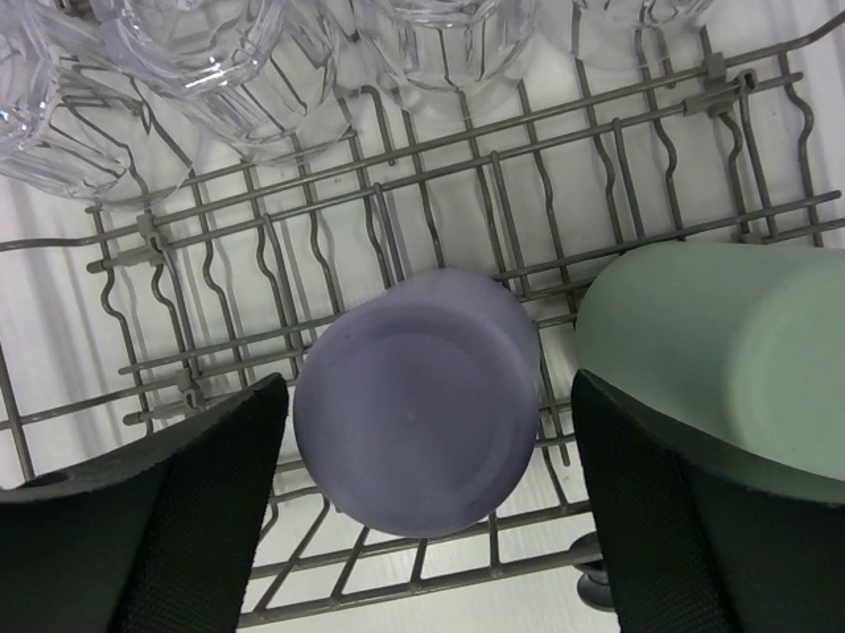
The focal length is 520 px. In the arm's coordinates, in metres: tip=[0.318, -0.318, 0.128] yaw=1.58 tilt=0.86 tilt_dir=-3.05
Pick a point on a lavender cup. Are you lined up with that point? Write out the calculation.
Lavender cup: at (416, 396)
Spot straight below the gripper: (424, 383)
Error right in the picture ≈ 0.001 m
Error up in the picture ≈ 0.000 m
Picture right, in the arm's axes = (cos(yaw), sin(yaw)) = (cos(1.58), sin(1.58)) = (-0.009, 1.000)
Picture up, in the arm's axes = (-sin(yaw), cos(yaw)) = (-1.000, -0.009)
Move = error right × picture right + error up × picture up = 0.001 × (-0.009, 1.000) + 0.000 × (-1.000, -0.009) = (0.000, 0.001) m
Target = tip + move = (0.318, -0.318) + (0.000, 0.001) = (0.318, -0.317) m
Length of the move = √(0.000² + 0.001²) = 0.001 m
Lined up (within 0.02 m)? 0.001 < 0.02, so yes
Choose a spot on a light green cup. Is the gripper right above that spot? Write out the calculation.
Light green cup: at (720, 350)
Spot straight below the gripper: (424, 383)
Error right in the picture ≈ 0.072 m
Error up in the picture ≈ 0.011 m
Picture right, in the arm's axes = (cos(yaw), sin(yaw)) = (cos(1.58), sin(1.58)) = (-0.009, 1.000)
Picture up, in the arm's axes = (-sin(yaw), cos(yaw)) = (-1.000, -0.009)
Move = error right × picture right + error up × picture up = 0.072 × (-0.009, 1.000) + 0.011 × (-1.000, -0.009) = (-0.012, 0.072) m
Target = tip + move = (0.318, -0.318) + (-0.012, 0.072) = (0.306, -0.246) m
Length of the move = √((-0.012)² + 0.072²) = 0.073 m
Lined up (within 0.02 m)? 0.073 ≥ 0.02, so no
